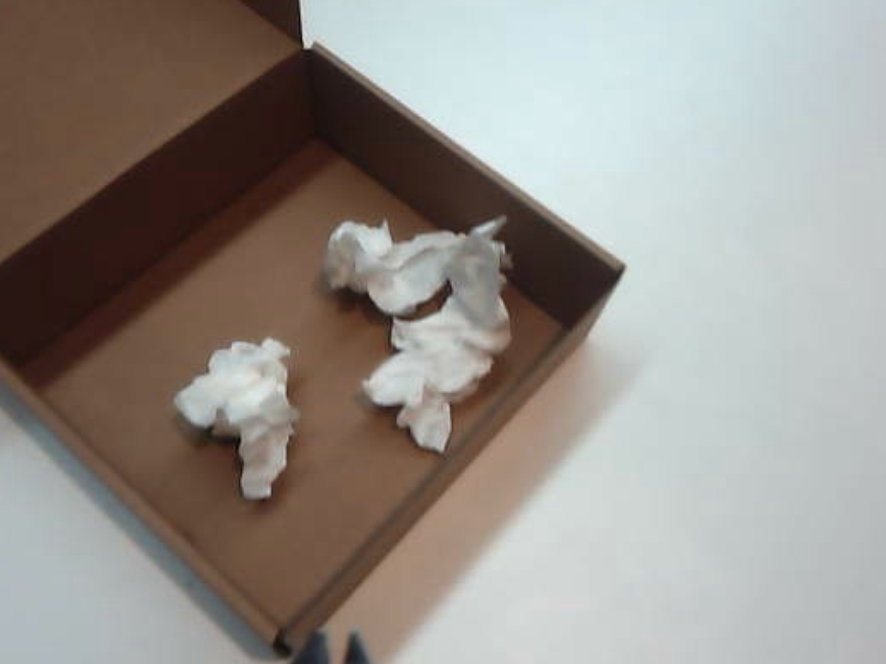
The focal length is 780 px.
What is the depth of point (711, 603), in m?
0.329
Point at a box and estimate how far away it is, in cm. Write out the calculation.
Pixel: (109, 153)
Endpoints: (9, 384), (325, 52)
Size in the image = √((325 - 9)² + (384 - 52)²) = 458 px
Actual size ≈ 20.2 cm
Depth = focal length · actual size / size in the image = 780 · 20.2 / 458 = 34.4 cm
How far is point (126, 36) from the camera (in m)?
0.363
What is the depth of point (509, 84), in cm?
44.5
